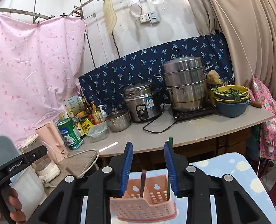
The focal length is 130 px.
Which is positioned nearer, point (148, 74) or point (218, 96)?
point (218, 96)

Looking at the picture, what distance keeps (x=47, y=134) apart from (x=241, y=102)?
42.31 inches

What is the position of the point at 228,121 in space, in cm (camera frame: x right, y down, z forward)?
(48.4, 5.1, 55.0)

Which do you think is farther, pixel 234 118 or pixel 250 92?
pixel 250 92

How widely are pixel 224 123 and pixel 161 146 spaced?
361mm

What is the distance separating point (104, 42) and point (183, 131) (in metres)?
1.104

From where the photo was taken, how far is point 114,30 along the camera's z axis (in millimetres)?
1047

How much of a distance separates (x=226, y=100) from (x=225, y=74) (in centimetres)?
42.1

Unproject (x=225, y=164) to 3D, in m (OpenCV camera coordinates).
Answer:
(0.317, 0.193, 0.351)

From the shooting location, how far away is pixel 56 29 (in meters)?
0.771

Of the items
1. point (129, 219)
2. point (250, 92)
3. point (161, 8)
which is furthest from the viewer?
point (161, 8)

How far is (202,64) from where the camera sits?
0.640 meters

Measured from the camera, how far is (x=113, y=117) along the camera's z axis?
863 mm

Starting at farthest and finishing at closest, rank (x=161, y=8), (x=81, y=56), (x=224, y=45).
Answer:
(x=81, y=56) > (x=161, y=8) > (x=224, y=45)

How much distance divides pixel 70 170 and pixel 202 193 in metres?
0.642

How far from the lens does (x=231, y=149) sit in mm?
628

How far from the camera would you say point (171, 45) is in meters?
0.913

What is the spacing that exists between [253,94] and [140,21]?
1183mm

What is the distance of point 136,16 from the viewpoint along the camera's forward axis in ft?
2.578

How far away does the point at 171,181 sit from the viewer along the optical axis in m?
0.074

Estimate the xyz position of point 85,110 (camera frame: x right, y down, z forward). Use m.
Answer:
(-0.474, -0.015, 1.082)

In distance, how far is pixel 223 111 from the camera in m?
0.609
